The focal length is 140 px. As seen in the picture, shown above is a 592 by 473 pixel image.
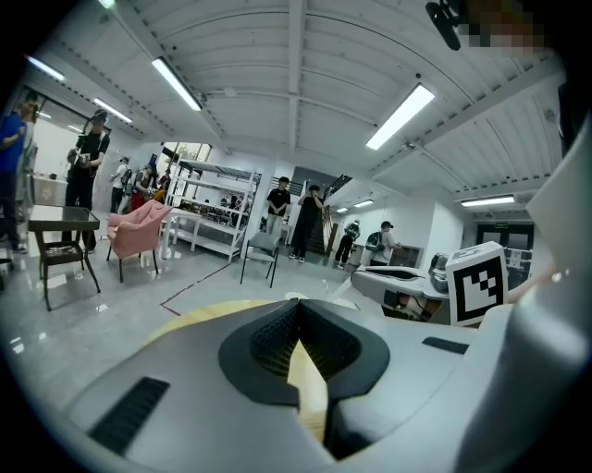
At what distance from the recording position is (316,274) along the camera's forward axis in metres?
3.421

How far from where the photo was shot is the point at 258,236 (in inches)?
92.78

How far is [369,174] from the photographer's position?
3229 mm

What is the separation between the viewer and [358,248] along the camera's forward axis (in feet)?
15.493

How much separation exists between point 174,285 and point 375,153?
401.9 cm

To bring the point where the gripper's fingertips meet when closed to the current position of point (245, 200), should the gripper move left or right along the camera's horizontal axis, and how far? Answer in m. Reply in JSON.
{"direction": "left", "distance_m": 1.022}

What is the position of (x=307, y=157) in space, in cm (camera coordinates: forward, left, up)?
(315.8, -23.0, 187.2)

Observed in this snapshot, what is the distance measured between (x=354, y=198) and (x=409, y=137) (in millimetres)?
3370

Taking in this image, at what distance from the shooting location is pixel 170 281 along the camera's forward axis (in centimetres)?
131.8

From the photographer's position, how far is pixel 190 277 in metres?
1.582

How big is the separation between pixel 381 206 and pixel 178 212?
18.549 feet

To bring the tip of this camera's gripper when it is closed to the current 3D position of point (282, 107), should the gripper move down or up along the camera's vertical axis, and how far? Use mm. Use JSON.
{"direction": "up", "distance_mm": 2233}

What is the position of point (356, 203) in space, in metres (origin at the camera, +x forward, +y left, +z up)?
(5.167, -2.282, 1.190)

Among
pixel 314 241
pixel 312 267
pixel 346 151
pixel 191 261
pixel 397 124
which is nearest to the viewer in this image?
pixel 397 124

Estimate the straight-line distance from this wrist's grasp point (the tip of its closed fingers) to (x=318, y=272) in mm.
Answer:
3484

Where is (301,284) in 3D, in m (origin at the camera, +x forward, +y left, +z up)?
(2.600, -0.057, -0.965)

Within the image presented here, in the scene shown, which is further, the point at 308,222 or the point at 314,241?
the point at 314,241

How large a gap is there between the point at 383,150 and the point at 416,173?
1054 millimetres

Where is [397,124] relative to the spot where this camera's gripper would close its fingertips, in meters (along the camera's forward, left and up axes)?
(1.085, -1.170, 1.364)

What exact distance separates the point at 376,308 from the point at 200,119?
5627mm

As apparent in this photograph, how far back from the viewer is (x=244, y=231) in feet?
10.486

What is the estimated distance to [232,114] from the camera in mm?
2202

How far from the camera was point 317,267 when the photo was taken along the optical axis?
342.1cm

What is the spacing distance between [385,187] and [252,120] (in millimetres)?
3598

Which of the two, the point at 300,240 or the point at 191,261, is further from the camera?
the point at 300,240

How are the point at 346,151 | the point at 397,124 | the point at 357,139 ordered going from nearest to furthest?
the point at 397,124 < the point at 357,139 < the point at 346,151
